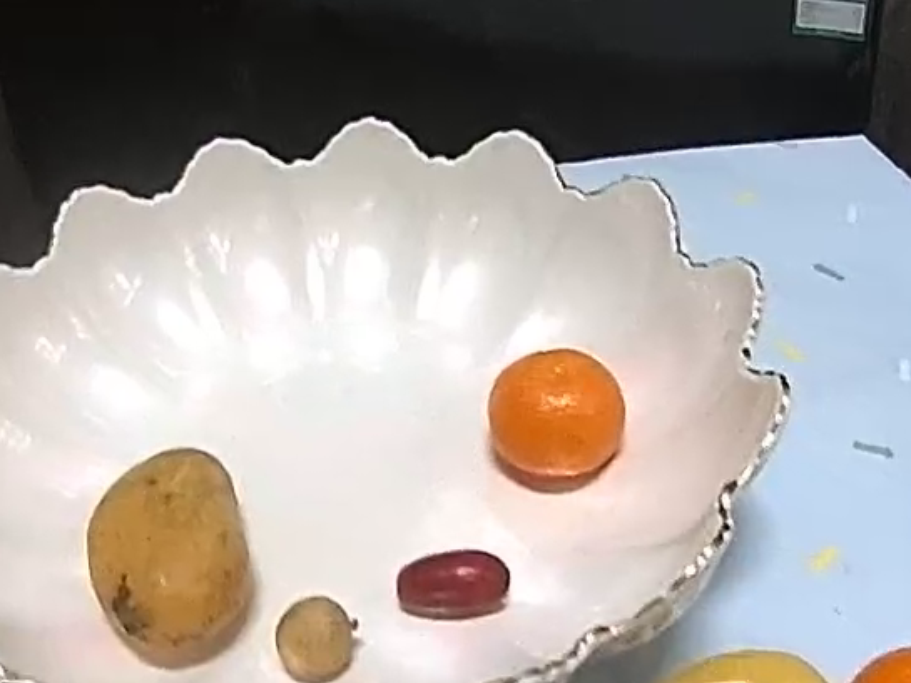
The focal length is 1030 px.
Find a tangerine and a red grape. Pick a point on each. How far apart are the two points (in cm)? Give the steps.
Tangerine: pixel (554, 416), depth ≈ 32.0 cm
Red grape: pixel (455, 583), depth ≈ 29.3 cm
Gap in the image plane ≈ 5.9 cm
Depth gap = 32.0 - 29.3 = 2.7 cm
Total distance = √(gap in the image plane² + depth gap²) = √(5.9² + 2.7²) = 6.5 cm
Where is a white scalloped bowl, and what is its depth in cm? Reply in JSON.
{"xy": [351, 231], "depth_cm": 41.0}
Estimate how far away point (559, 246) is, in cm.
38.2
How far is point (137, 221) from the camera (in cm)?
39.4
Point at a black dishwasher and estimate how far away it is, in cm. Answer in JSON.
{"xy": [432, 0], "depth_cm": 57.0}
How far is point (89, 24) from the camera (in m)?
0.630
